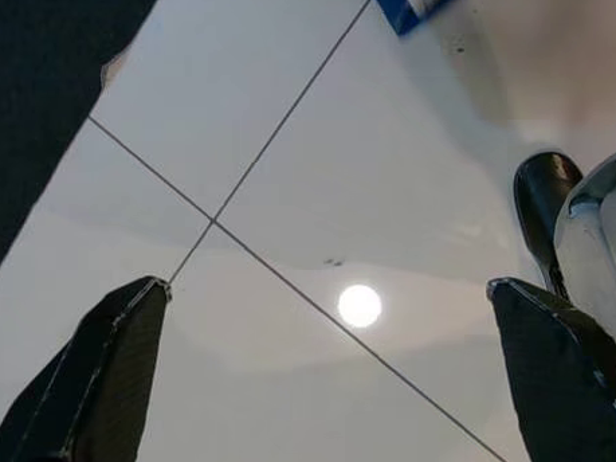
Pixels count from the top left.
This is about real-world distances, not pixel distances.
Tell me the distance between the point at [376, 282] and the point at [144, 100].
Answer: 0.365 meters.
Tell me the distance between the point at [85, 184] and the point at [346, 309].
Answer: 0.377 meters.
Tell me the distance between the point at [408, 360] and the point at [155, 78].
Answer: 0.459 meters.
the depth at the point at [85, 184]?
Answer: 0.709 meters.
